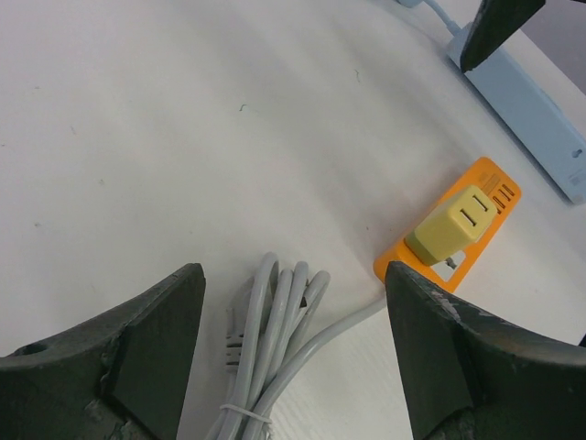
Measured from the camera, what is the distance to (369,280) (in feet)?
0.914

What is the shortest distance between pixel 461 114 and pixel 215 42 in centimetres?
26.2

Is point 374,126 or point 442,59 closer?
point 374,126

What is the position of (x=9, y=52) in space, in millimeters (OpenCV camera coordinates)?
(-191, -113, 268)

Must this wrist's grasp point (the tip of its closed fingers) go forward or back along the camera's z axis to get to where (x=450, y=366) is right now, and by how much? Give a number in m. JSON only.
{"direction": "back", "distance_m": 0.063}

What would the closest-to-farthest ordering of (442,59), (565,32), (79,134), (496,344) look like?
(496,344), (79,134), (442,59), (565,32)

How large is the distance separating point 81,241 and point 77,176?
0.144ft

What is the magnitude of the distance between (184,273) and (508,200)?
296 millimetres

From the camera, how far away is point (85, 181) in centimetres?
24.3

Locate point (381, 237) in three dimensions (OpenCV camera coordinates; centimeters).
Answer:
(6.7, 1.4, 30.0)

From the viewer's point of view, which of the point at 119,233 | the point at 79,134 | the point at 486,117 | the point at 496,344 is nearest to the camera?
the point at 496,344

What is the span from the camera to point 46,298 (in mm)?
206

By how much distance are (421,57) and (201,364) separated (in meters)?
0.401

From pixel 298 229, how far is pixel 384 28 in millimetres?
298

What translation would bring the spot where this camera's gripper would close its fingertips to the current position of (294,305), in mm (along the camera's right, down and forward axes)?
(0, 25, 57)

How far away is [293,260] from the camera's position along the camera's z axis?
0.872 feet

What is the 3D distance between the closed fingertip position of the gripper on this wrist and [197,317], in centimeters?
3.9

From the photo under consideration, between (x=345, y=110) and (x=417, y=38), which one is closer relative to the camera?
(x=345, y=110)

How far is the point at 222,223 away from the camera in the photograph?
0.261 m

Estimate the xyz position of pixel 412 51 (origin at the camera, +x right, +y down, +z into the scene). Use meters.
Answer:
(0.136, -0.191, 0.446)

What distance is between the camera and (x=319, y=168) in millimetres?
313

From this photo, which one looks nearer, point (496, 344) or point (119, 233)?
point (496, 344)

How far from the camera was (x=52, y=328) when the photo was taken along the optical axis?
0.200 meters

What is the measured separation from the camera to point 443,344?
0.090 m

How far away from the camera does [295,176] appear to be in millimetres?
301

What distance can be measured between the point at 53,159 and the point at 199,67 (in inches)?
5.34

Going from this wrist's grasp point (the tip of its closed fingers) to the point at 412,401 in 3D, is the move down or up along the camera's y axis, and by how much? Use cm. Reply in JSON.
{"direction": "down", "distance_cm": 3.4}
